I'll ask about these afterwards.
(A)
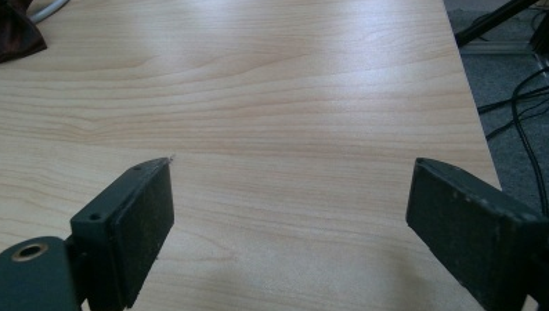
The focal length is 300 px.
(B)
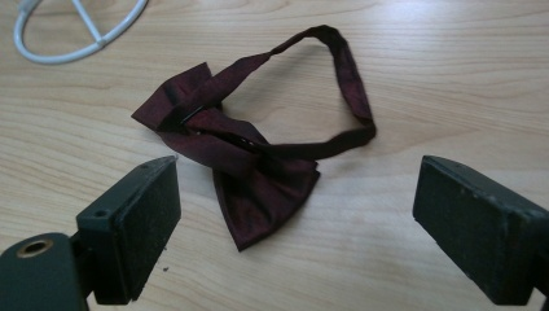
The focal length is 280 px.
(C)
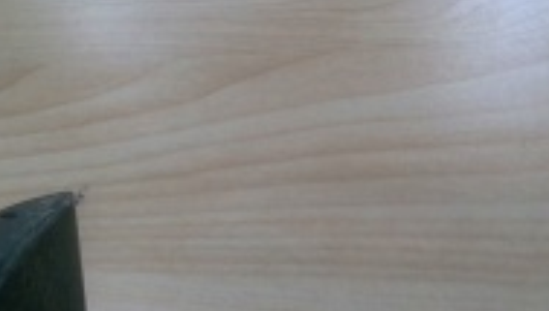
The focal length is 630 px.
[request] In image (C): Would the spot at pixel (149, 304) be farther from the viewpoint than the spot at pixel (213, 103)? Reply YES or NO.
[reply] NO
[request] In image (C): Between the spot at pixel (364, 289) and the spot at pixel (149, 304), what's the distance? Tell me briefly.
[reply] They're about 6 cm apart.
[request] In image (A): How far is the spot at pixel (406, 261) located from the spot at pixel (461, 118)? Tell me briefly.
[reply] They're about 8 cm apart.
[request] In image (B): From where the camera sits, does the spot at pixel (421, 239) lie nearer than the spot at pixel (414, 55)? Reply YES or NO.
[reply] YES
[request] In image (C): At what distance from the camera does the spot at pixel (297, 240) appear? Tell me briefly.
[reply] 17 cm or so.
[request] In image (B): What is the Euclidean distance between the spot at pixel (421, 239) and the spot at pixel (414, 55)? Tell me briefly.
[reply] Close to 11 cm.
